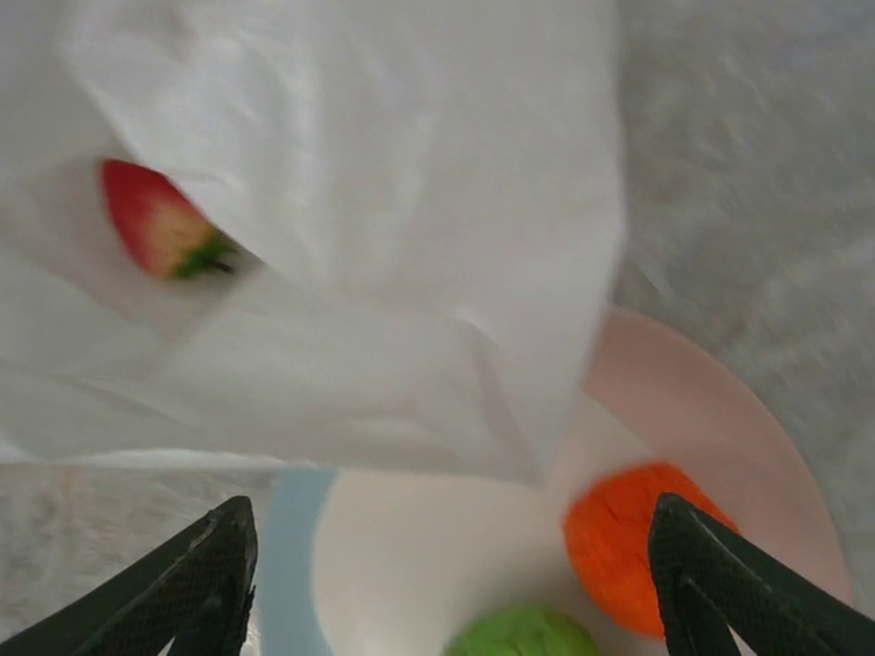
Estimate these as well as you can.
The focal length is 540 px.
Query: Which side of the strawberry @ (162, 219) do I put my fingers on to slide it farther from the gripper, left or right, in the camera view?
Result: right
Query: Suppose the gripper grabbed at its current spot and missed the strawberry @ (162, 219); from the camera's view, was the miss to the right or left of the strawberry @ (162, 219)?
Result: right
